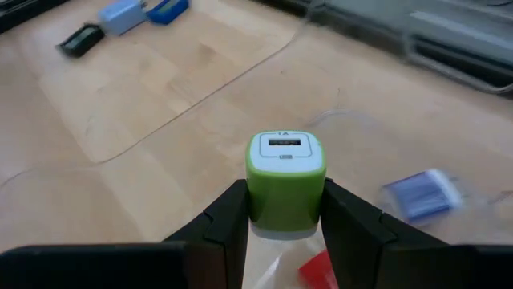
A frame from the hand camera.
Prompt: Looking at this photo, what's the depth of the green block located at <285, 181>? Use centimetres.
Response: Roughly 8.7cm.

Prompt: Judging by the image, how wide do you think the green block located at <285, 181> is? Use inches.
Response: Roughly 1.0in.

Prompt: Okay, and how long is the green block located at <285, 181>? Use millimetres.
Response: Roughly 42mm.

